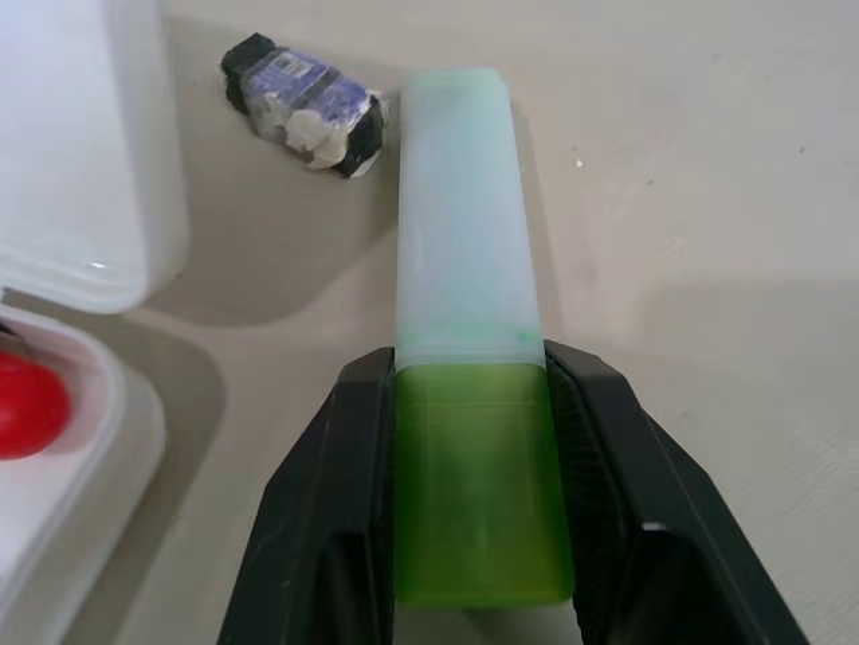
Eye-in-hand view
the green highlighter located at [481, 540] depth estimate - 7.5 centimetres.
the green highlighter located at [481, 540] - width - 2.5 centimetres.
